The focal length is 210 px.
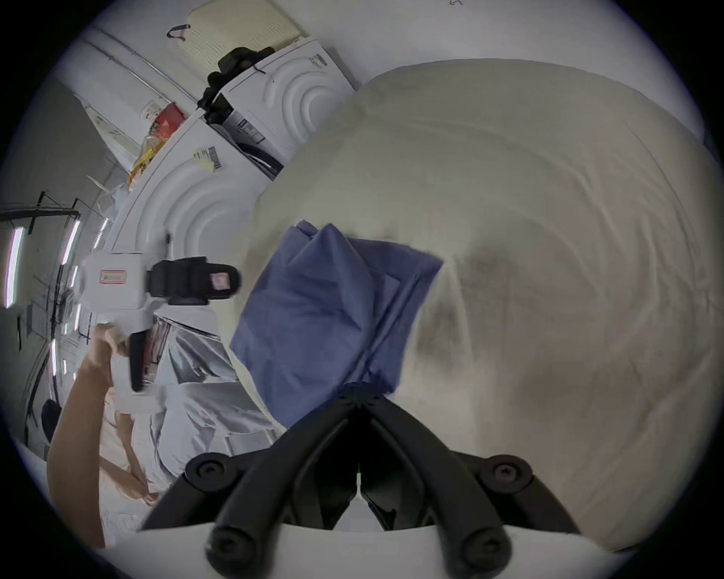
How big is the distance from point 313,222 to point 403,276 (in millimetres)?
189

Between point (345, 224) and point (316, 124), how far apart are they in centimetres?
70.8

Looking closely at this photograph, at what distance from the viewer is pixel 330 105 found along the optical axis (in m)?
0.679

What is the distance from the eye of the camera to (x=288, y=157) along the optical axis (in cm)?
65.7

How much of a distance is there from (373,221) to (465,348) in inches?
7.00

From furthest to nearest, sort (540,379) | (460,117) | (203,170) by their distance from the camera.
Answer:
(203,170) → (460,117) → (540,379)

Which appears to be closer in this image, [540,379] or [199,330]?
[540,379]

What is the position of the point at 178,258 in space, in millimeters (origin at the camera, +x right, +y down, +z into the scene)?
(-534, -92, 467)

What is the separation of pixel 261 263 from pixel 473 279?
13.13 inches

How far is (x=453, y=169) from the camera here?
0.222 m

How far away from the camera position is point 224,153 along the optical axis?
47.7cm

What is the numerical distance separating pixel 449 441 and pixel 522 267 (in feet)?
0.504

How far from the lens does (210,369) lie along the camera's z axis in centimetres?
60.6

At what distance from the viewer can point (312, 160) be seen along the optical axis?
435mm

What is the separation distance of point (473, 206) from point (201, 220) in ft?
2.203

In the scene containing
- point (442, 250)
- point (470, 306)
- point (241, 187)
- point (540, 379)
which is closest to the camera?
point (540, 379)

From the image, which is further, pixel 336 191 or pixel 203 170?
pixel 203 170

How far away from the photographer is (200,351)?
0.597 m

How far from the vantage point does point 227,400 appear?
18.35 inches

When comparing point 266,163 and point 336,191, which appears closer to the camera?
point 336,191

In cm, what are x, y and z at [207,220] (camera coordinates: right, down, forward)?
(-46.0, -20.7, 50.7)

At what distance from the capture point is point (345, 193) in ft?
1.002

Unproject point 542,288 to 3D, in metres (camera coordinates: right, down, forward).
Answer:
(0.147, -0.002, 0.135)
